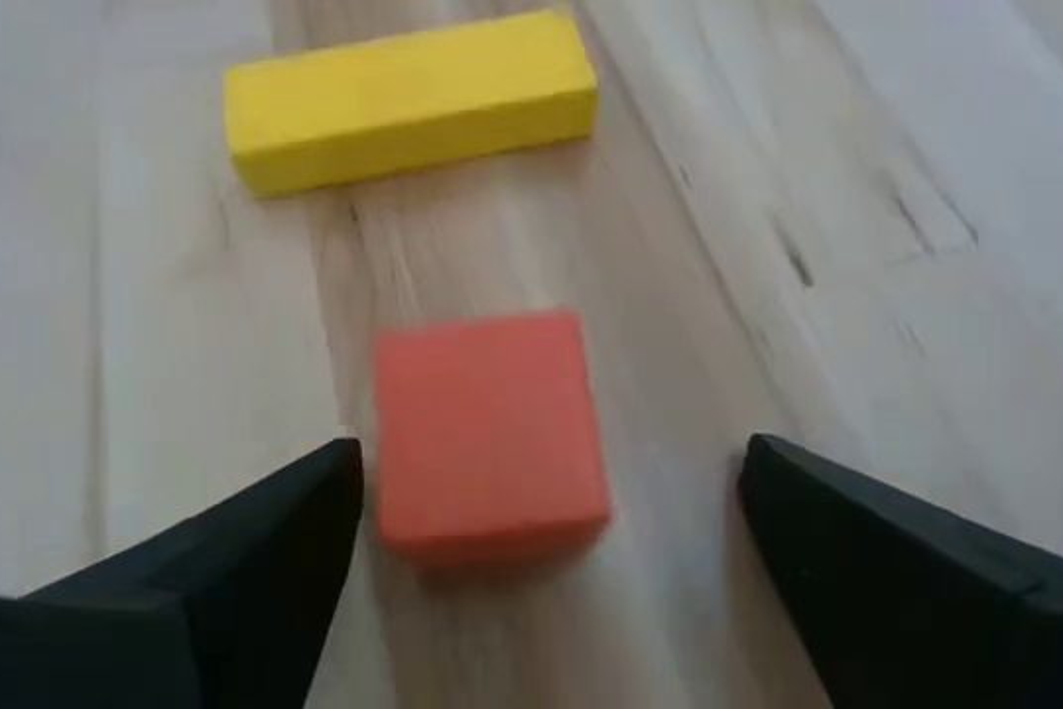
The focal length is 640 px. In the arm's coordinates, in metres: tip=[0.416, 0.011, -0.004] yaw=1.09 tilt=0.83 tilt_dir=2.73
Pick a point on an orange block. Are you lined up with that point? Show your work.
Orange block: at (493, 485)
Where the gripper would land, going straight down: (561, 467)
Offset right in the picture ≈ -0.010 m
Offset up in the picture ≈ -0.009 m
Picture right, in the arm's axes = (cos(yaw), sin(yaw)) = (cos(1.09), sin(1.09)) = (0.462, 0.887)
Picture up, in the arm's axes = (-sin(yaw), cos(yaw)) = (-0.887, 0.462)
Move = offset right * picture right + offset up * picture up = -0.010 * (0.462, 0.887) + (-0.009) * (-0.887, 0.462) = (0.003, -0.013) m
Goal = tip + move = (0.416, 0.011) + (0.003, -0.013) = (0.419, -0.002) m
Length of the move = sqrt(0.003^2 + (-0.013)^2) = 0.013 m
Lined up (within 0.02 m)? 0.013 < 0.02, so yes
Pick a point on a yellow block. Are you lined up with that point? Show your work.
Yellow block: at (357, 111)
Where the gripper would land, going straight down: (561, 467)
Offset right in the picture ≈ -0.038 m
Offset up in the picture ≈ 0.068 m
Picture right, in the arm's axes = (cos(yaw), sin(yaw)) = (cos(1.09), sin(1.09)) = (0.462, 0.887)
Picture up, in the arm's axes = (-sin(yaw), cos(yaw)) = (-0.887, 0.462)
Move = offset right * picture right + offset up * picture up = -0.038 * (0.462, 0.887) + 0.068 * (-0.887, 0.462) = (-0.078, -0.002) m
Goal = tip + move = (0.416, 0.011) + (-0.078, -0.002) = (0.338, 0.009) m
Length of the move = sqrt((-0.078)^2 + (-0.002)^2) = 0.078 m
Lined up (within 0.02 m)? 0.078 >= 0.02, so no
